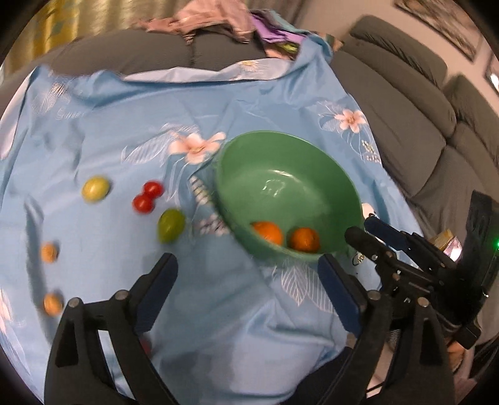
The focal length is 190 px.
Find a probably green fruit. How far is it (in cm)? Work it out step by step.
Position in the image: (171, 220)
Opposite edges: (171, 208), (171, 243)
Apparent size = 243 - 208 = 35 px
Real size ~ 4.1 cm
Depth = focal length * real size / apparent size = 190 * 4.1 / 35 = 22.3 cm
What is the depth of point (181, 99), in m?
0.415
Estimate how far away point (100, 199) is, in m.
0.213
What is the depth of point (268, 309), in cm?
18.2
